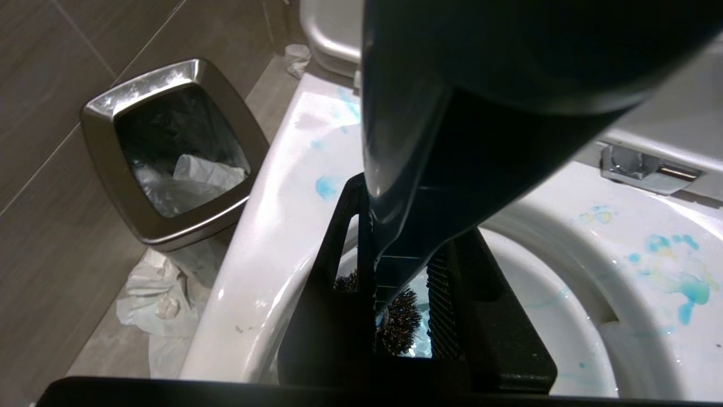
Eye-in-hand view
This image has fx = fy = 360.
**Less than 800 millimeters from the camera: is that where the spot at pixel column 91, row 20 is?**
yes

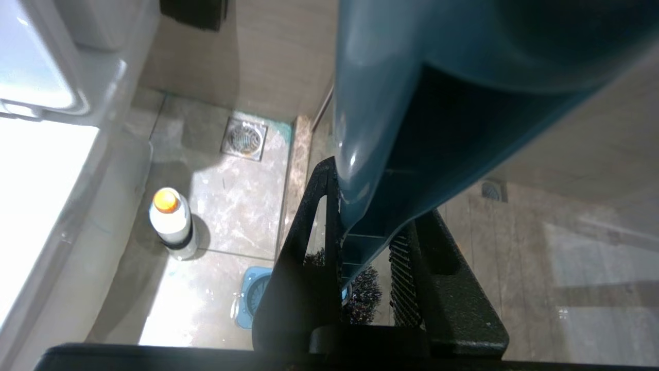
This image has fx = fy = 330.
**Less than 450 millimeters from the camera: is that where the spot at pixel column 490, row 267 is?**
no

